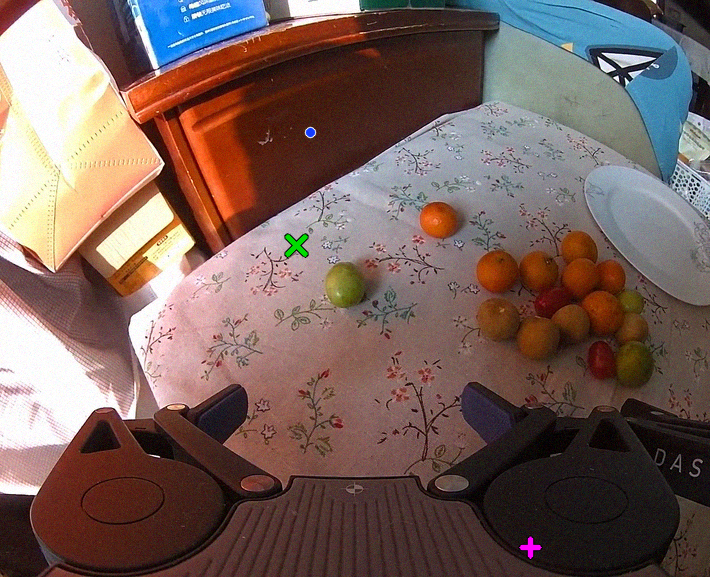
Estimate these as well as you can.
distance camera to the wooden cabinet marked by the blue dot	11.4 inches
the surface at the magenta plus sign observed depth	1.5 inches
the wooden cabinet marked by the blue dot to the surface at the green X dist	4.6 inches
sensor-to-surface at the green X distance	11.0 inches
